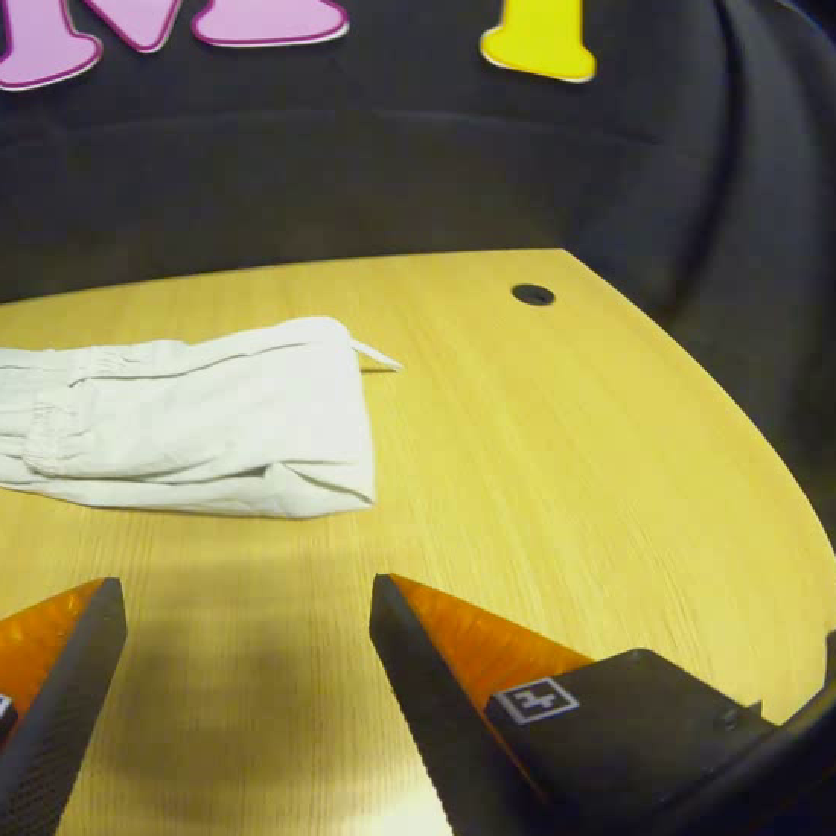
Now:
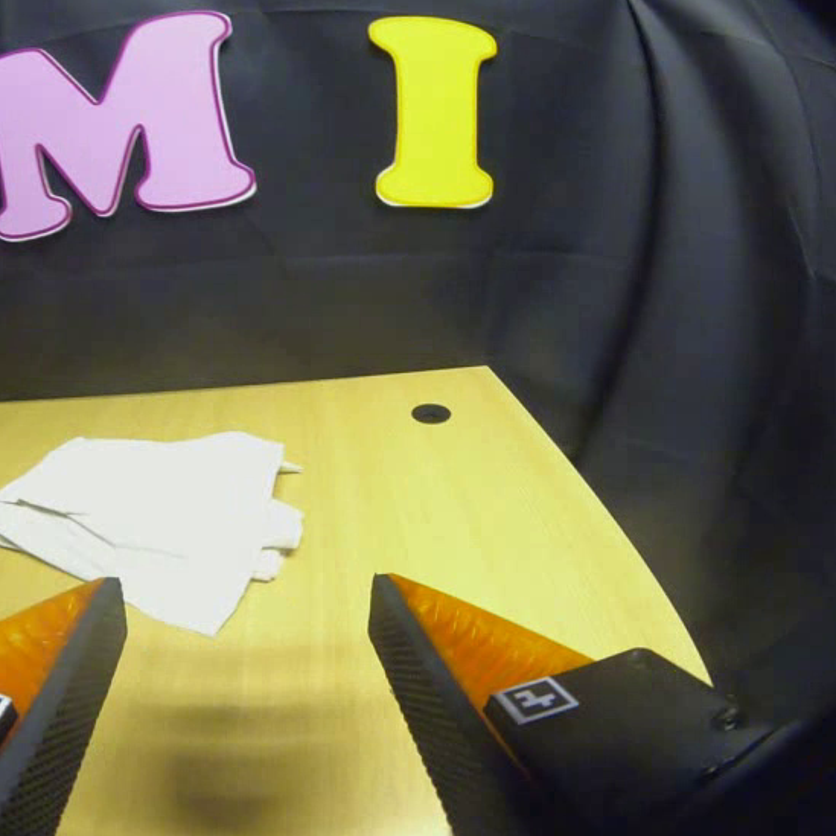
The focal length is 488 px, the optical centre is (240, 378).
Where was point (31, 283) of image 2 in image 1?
[40, 145]
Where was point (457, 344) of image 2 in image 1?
[543, 230]
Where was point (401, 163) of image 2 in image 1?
[508, 26]
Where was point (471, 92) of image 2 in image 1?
out of view
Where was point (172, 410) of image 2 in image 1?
[225, 298]
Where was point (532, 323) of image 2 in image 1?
[617, 214]
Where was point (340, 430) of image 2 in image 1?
[441, 317]
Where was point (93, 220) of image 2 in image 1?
[132, 58]
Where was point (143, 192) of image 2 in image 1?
[203, 25]
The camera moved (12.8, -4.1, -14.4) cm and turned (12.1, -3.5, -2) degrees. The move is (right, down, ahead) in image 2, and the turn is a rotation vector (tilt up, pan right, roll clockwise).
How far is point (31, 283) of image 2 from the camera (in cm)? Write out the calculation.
In image 1: (40, 145)
Lens distortion: too large to triangulate
Depth ≈ 69.9 cm
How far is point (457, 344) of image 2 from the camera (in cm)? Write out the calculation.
In image 1: (543, 230)
Lens distortion: too large to triangulate
Depth ≈ 72.7 cm
